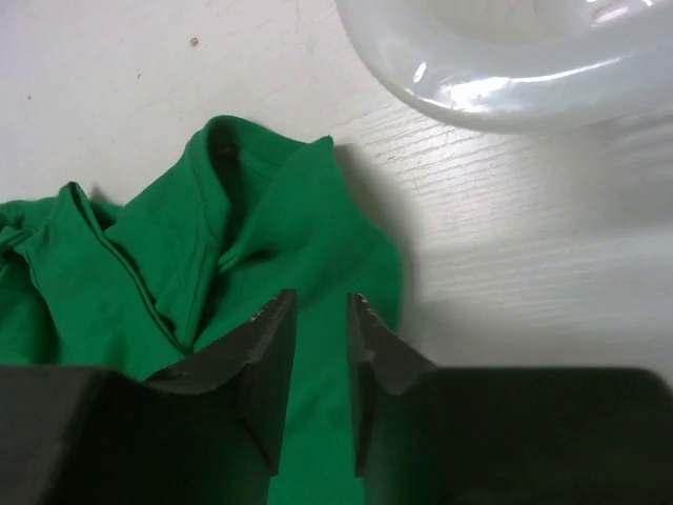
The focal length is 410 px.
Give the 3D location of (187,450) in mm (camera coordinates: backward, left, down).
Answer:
(-65, 24, 31)

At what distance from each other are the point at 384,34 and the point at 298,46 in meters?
0.048

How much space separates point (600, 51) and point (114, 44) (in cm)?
29.6

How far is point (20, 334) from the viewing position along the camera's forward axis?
0.350m

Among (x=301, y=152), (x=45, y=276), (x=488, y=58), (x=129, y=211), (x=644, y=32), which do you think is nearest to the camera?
(x=644, y=32)

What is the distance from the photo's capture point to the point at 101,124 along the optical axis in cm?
30.1

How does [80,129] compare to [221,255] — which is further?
[80,129]

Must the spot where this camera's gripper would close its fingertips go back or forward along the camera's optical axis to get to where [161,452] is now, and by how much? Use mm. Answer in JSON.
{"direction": "back", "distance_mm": 92}

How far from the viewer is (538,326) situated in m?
0.163

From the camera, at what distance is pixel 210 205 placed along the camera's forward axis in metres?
0.214

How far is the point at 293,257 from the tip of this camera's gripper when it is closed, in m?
0.069

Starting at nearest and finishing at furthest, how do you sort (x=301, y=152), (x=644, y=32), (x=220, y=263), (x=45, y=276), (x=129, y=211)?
(x=644, y=32), (x=301, y=152), (x=220, y=263), (x=129, y=211), (x=45, y=276)

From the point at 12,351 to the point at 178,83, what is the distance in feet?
0.930

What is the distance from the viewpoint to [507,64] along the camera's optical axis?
157mm

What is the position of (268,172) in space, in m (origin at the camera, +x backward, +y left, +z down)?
(-0.217, 0.036, -0.046)

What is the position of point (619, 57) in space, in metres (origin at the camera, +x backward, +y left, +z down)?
(-0.138, -0.096, -0.068)

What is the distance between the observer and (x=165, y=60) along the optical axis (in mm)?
259

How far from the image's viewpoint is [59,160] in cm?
33.7

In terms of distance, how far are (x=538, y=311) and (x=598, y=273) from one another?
0.026m

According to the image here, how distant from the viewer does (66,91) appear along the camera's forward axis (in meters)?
0.320

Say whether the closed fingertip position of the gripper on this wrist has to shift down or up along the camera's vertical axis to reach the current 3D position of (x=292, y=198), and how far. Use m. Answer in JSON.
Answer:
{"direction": "up", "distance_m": 0.046}

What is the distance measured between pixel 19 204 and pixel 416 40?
362 millimetres

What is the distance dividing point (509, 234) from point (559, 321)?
3.9 centimetres

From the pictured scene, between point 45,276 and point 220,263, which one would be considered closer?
point 220,263

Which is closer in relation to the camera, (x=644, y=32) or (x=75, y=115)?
(x=644, y=32)

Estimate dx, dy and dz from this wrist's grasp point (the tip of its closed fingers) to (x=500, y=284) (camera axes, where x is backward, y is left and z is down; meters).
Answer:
(-0.020, -0.074, -0.006)

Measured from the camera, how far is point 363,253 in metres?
0.194
